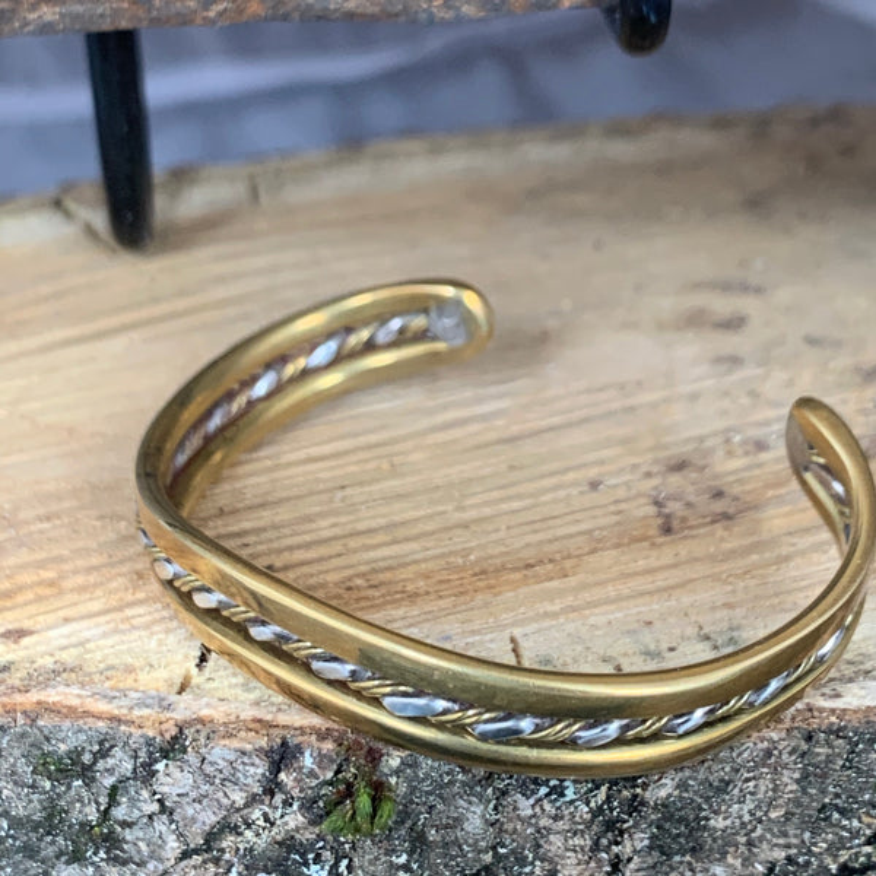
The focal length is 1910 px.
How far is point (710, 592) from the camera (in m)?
0.176
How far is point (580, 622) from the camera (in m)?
0.173
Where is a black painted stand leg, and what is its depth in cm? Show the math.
Pixel: (121, 133)
Edges: (111, 32), (135, 247)
Size in pixels = sqrt((135 - 111)^2 + (247 - 32)^2) = 216 px
Physical size: about 2.4 cm
Depth = focal length * physical size / size in pixels = 1910 * 2.4 / 216 = 21.2 cm
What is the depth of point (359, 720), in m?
0.161
